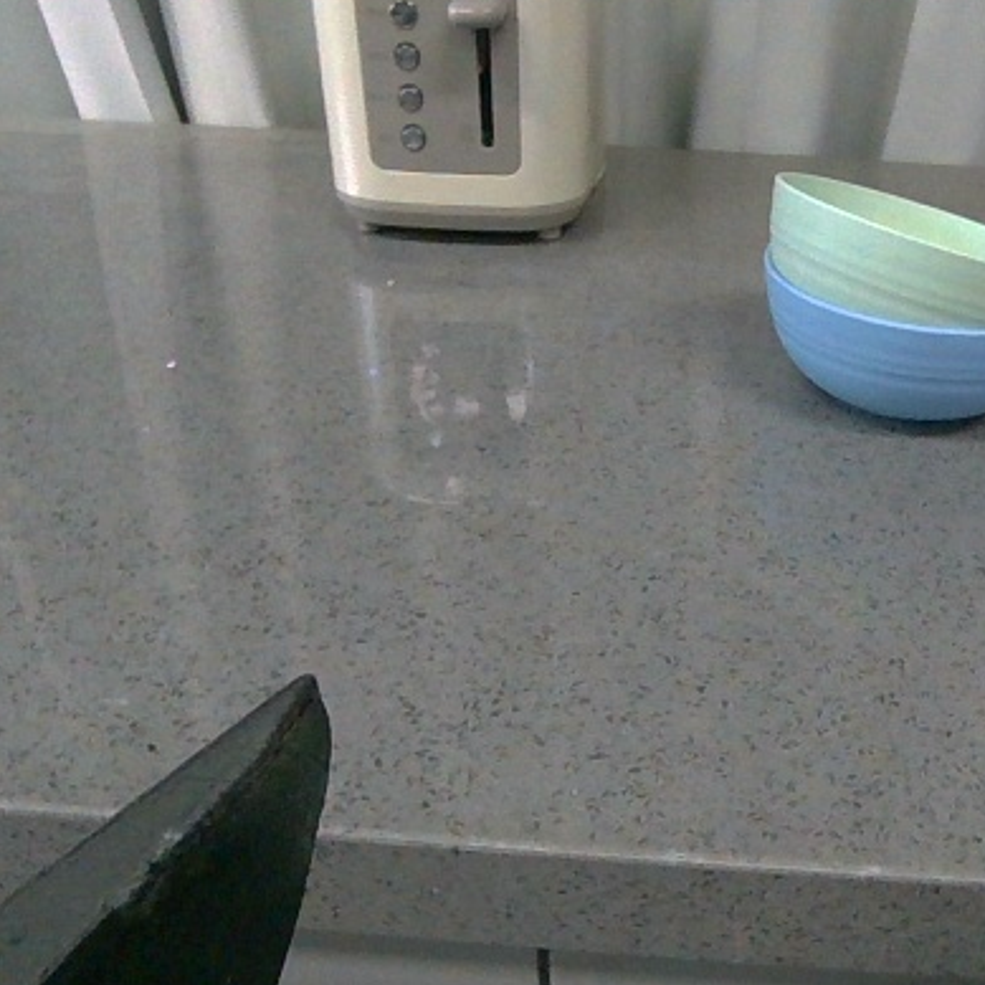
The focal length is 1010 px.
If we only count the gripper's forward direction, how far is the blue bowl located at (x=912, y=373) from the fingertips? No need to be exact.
280 mm forward.
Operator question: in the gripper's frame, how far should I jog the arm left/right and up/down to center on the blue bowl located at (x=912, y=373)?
The alignment correction needed for the blue bowl located at (x=912, y=373) in the tool frame is 93 mm to the right and 80 mm down.
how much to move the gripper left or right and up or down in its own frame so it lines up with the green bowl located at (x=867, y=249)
Aligning the claw with the green bowl located at (x=867, y=249) in the gripper's frame takes 74 mm to the right and 36 mm down.
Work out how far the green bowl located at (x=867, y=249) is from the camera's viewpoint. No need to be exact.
About 374 mm from the camera.
